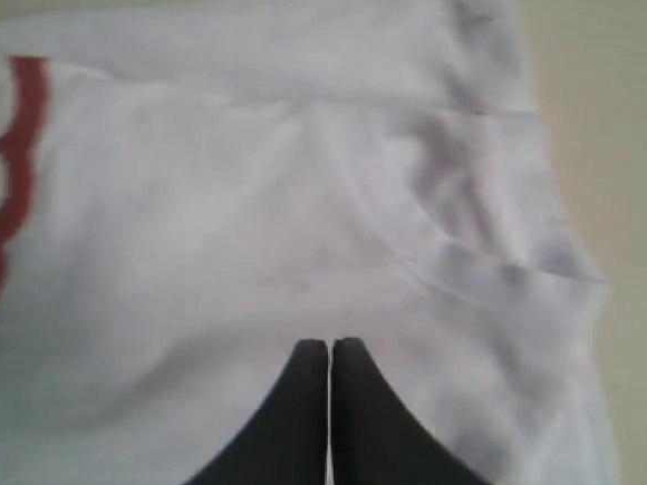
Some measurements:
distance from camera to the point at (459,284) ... 21 cm.
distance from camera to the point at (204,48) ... 25 cm.
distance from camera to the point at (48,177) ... 24 cm.
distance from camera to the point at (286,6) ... 25 cm.
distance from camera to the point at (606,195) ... 21 cm.
